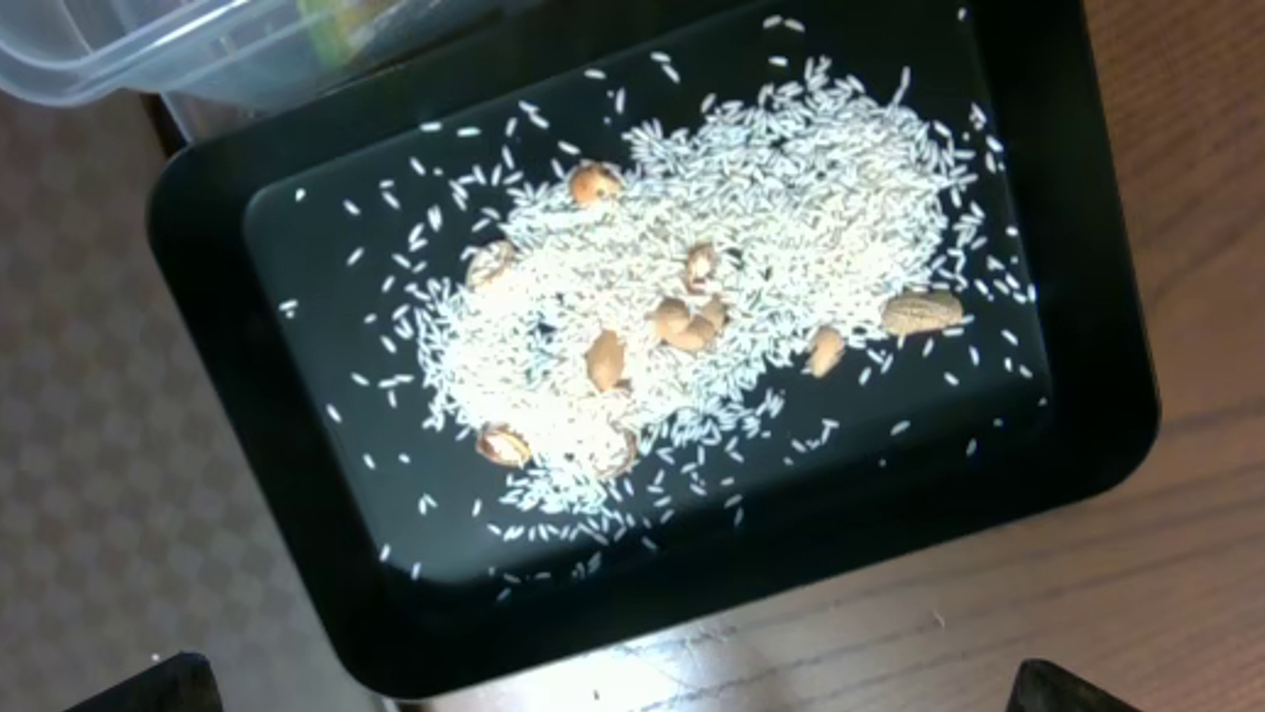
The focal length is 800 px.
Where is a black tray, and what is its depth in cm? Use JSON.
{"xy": [889, 493], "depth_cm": 28.5}
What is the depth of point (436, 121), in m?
0.261
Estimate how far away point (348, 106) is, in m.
0.235
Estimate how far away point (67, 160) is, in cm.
26.6
